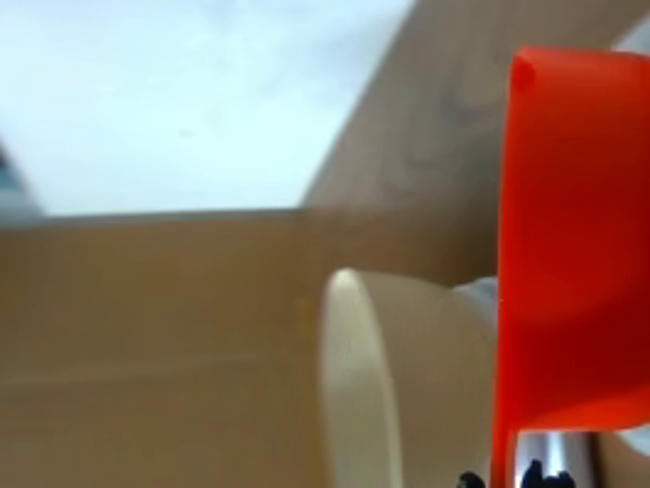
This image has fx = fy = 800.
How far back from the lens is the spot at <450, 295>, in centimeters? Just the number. 42.4
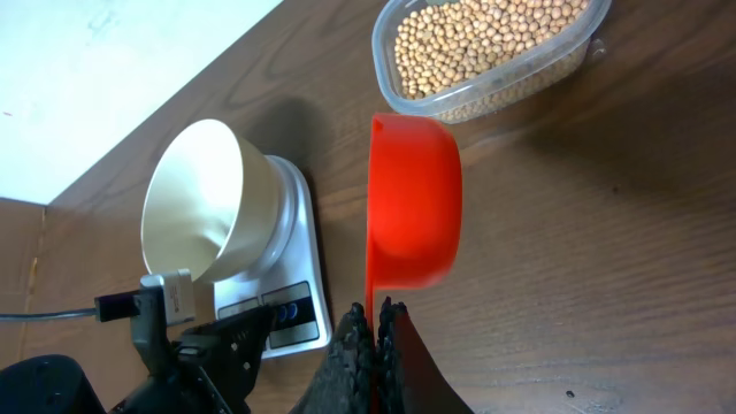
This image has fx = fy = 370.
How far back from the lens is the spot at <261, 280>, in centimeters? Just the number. 39.3
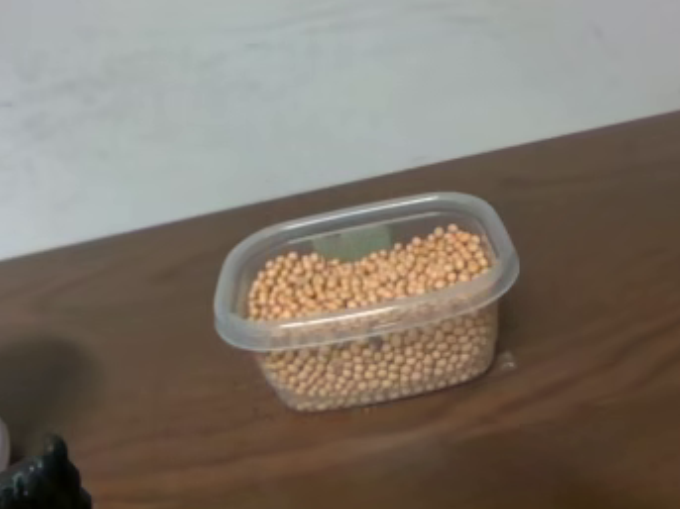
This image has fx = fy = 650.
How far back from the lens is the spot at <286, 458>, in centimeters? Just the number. 33.3
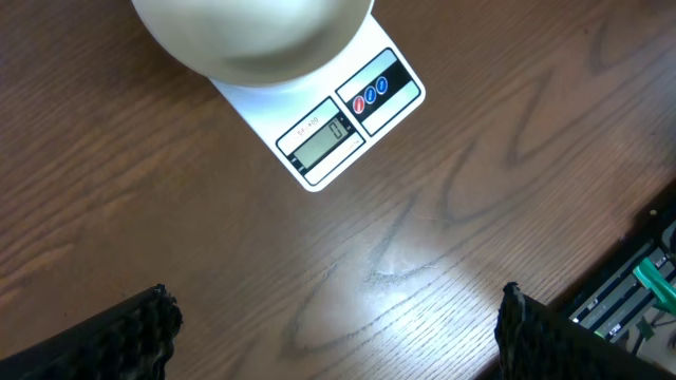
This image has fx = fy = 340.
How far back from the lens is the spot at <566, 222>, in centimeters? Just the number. 37.2
